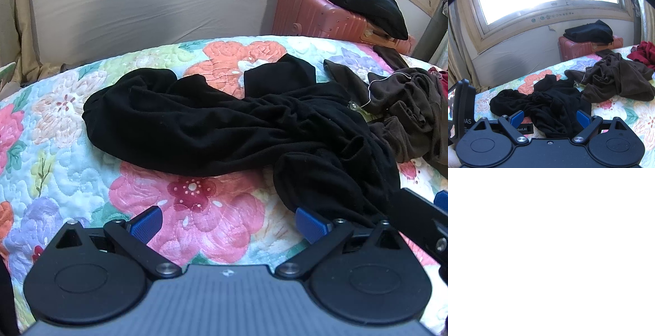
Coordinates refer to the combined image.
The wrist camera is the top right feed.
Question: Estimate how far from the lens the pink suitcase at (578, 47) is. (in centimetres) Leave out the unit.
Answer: 47.3

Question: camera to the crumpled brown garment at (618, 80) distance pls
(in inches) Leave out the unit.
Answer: 9.1

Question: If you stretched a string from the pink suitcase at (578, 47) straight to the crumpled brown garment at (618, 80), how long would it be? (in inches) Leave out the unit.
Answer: 12.5

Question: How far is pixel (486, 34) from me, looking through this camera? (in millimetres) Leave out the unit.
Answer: 536

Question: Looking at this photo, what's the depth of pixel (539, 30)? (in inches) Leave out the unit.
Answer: 24.5

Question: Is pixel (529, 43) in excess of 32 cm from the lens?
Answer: Yes.

